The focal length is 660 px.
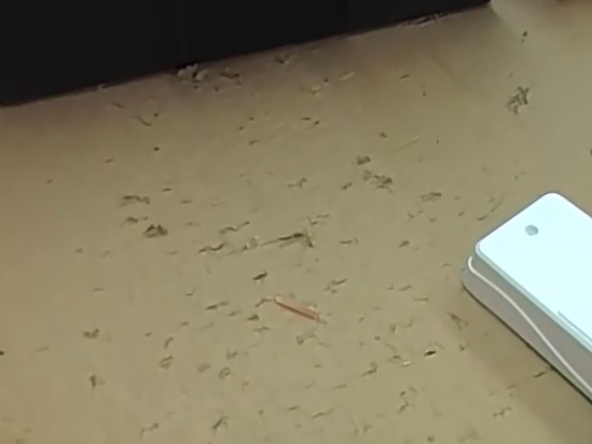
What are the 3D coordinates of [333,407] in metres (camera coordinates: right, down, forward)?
(0.014, 0.071, 0.250)

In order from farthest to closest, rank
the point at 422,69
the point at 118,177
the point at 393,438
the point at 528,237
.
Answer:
the point at 422,69, the point at 118,177, the point at 528,237, the point at 393,438

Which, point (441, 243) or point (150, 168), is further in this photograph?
point (150, 168)

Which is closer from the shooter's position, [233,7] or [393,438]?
[393,438]

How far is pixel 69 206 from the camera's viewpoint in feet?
1.079

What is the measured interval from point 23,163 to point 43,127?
0.027 metres

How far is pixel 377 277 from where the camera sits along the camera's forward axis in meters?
0.287

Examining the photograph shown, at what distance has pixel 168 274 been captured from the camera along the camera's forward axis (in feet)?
0.971

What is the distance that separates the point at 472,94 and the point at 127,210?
196 millimetres

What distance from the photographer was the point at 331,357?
10.39 inches

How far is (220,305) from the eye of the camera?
0.283 metres

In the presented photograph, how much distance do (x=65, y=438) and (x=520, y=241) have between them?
19.0cm

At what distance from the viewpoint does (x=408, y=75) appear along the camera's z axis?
0.379 meters

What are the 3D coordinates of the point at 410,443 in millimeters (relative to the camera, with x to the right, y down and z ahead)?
(42, 81, 238)

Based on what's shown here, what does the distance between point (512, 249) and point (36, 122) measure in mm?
259

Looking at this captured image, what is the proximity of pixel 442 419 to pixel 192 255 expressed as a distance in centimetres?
13.2

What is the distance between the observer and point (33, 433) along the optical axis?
251 mm

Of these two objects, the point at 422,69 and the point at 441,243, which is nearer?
the point at 441,243

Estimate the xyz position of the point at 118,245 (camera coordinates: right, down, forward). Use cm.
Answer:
(-8.0, 1.1, 30.9)

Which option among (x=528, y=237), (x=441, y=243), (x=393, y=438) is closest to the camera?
(x=393, y=438)

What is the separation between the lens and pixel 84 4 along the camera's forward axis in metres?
0.365

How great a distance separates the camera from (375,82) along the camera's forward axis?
0.379 meters

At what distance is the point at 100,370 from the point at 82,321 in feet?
0.083
